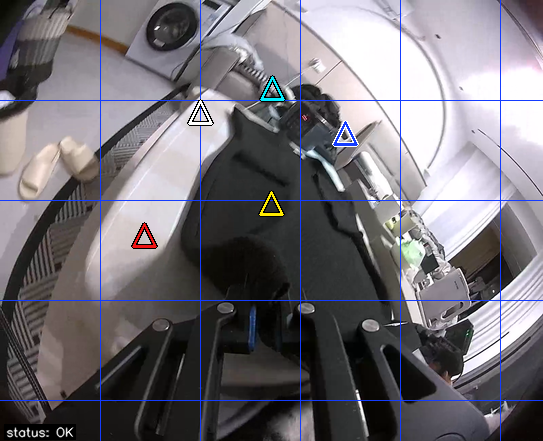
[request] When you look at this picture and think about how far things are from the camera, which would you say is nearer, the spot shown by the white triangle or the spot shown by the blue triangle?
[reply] the spot shown by the white triangle
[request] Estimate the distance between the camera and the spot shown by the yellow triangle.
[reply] approx. 39 centimeters
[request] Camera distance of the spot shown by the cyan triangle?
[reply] approx. 165 centimeters
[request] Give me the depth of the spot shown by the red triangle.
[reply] approx. 20 centimeters
